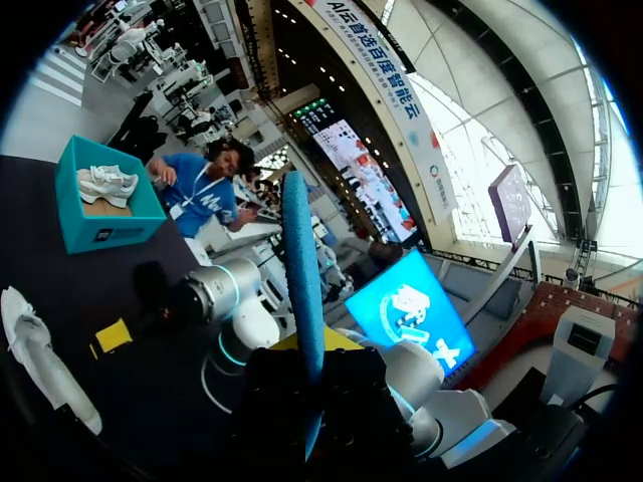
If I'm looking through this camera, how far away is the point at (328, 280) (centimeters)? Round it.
293 centimeters
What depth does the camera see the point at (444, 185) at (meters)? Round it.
5.48 meters
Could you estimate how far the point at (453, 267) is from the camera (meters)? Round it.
3.37 meters
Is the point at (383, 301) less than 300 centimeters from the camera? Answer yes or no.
yes
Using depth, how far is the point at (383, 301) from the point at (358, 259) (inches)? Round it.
193 inches
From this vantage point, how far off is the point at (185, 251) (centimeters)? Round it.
83 centimeters
